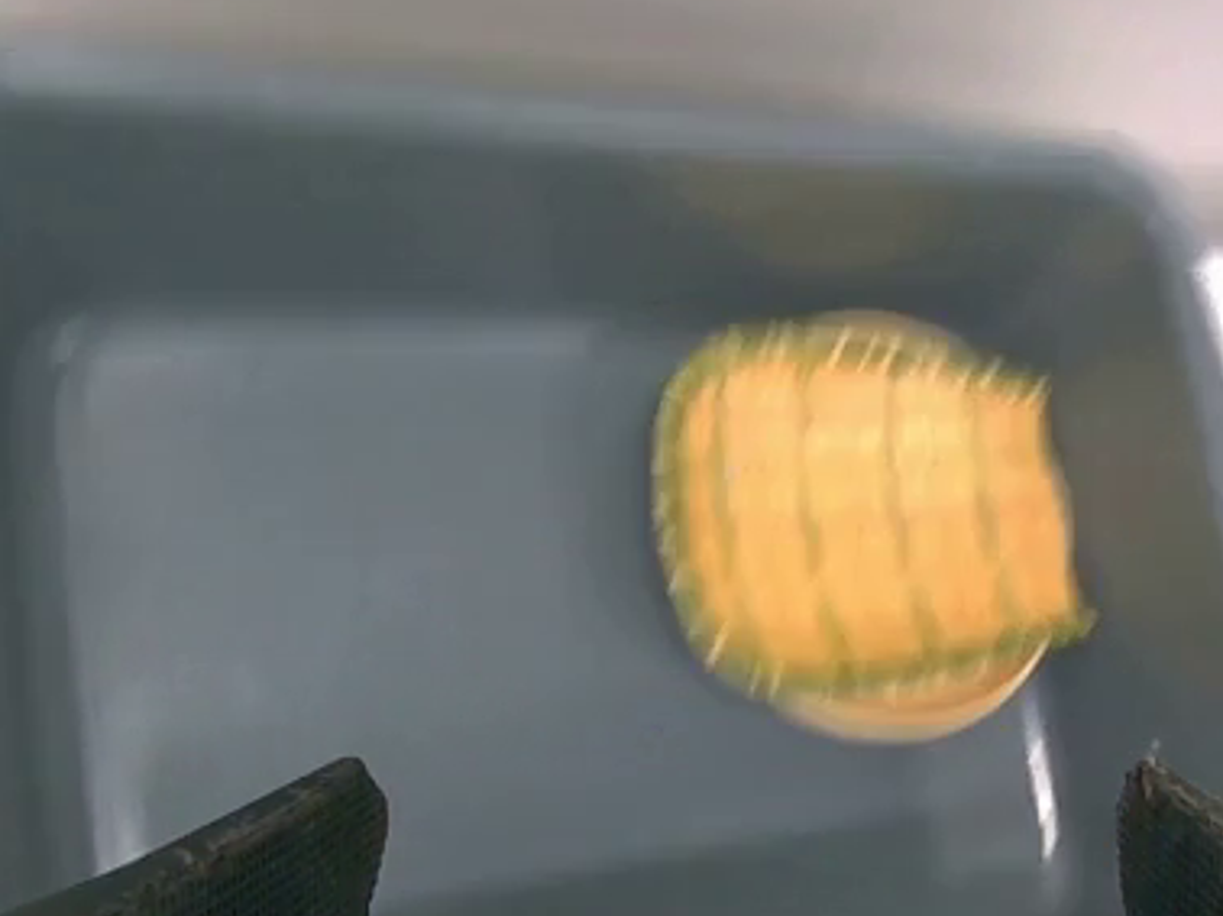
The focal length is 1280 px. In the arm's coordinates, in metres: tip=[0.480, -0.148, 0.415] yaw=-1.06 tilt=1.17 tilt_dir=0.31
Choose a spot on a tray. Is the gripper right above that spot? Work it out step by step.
Tray: at (234, 386)
Where the gripper would land: (335, 893)
Offset right in the image ≈ -0.059 m
Offset up in the image ≈ 0.199 m
Image right, in the arm's axes = (cos(yaw), sin(yaw)) = (cos(-1.06), sin(-1.06)) = (0.489, -0.872)
Image up, in the arm's axes = (-sin(yaw), cos(yaw)) = (0.872, 0.489)
Move = offset right · image right + offset up · image up = -0.059 · (0.489, -0.872) + 0.199 · (0.872, 0.489) = (0.145, 0.149) m
Goal = tip + move = (0.480, -0.148) + (0.145, 0.149) = (0.625, 0.001) m
Length of the move = √(0.145² + 0.149²) = 0.208 m
Lined up (within 0.02 m)? 0.208 ≥ 0.02, so no
